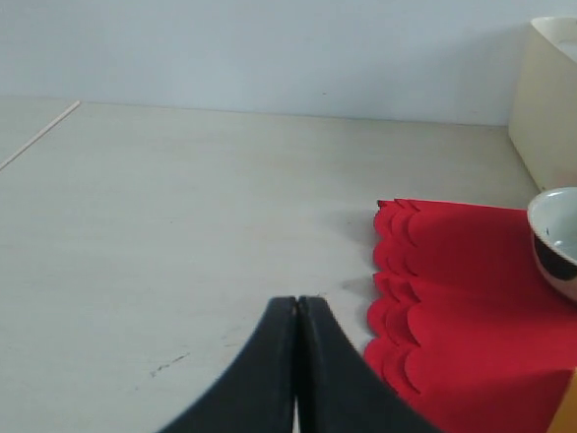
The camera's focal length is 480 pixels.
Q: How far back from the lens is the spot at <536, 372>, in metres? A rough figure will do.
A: around 0.32 metres
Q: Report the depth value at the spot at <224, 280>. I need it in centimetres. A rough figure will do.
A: around 39 centimetres
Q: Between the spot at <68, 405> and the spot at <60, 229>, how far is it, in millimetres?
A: around 192 millimetres
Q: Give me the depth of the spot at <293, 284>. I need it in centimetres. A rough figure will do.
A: around 39 centimetres
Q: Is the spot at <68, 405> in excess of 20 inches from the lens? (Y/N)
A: N
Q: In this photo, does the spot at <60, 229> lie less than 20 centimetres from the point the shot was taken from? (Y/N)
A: N
